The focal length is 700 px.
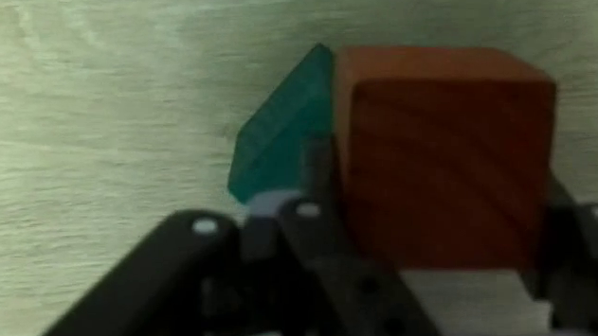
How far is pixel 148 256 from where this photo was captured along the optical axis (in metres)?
0.111

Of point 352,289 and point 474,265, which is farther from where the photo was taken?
point 474,265

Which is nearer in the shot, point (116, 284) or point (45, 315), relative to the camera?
point (116, 284)

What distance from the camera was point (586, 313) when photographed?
11.4cm

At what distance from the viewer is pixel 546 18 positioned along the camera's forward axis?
0.256 metres

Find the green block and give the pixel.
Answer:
(279, 134)

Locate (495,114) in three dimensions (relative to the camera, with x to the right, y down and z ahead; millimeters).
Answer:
(38, -11, 136)

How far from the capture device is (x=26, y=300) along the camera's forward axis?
12.32 inches

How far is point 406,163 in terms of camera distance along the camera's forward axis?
13.8 centimetres

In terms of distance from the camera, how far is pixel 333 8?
10.05 inches

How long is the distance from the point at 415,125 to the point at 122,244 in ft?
0.644

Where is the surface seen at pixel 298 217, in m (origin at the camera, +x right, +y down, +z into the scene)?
(0.000, 0.009, 0.127)

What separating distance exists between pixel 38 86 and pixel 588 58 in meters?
0.212

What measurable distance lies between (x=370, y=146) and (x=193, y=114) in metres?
0.149

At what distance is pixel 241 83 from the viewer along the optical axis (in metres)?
0.268

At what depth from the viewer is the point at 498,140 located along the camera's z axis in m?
0.137

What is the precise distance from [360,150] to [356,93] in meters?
0.012

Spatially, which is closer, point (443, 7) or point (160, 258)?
point (160, 258)
